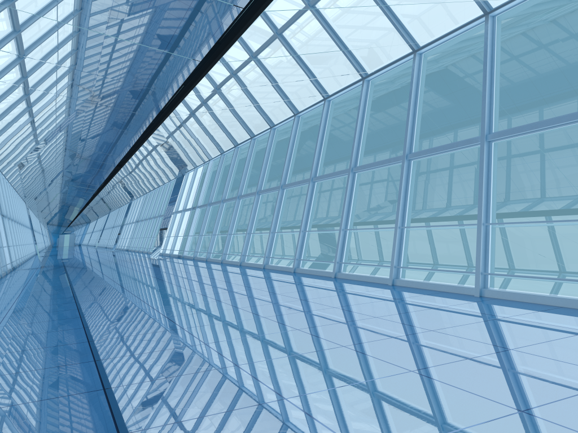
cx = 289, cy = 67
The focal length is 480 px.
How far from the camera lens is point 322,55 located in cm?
863

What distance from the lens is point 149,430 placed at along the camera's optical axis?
2.68 meters

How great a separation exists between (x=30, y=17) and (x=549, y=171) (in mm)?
56601

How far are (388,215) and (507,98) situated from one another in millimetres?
22243

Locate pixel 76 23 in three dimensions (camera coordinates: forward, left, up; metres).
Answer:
(6.69, 2.97, 0.62)

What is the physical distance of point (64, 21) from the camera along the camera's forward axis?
21.9 ft

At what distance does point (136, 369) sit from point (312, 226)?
3221 cm

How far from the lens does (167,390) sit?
3.34 metres

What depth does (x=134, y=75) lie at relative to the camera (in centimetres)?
839

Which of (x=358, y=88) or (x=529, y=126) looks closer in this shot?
(x=529, y=126)

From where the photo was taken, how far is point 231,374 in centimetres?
364

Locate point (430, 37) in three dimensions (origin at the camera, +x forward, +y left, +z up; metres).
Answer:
(9.26, -2.74, 0.59)

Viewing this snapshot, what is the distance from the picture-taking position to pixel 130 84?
29.0 feet

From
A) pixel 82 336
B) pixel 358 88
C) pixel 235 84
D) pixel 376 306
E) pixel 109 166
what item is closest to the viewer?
pixel 82 336

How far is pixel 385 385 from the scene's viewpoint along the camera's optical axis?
3.19 meters

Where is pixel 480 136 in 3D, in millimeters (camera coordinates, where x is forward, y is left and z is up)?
(7597, -3046, -1098)

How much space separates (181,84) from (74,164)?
41.0ft

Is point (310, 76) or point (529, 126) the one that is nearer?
point (529, 126)

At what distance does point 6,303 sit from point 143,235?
1074 inches

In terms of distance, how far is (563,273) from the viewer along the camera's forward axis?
159 feet

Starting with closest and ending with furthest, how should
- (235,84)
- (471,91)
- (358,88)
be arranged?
(235,84) → (358,88) → (471,91)

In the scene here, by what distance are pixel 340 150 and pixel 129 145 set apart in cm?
2868

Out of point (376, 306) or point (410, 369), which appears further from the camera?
point (376, 306)
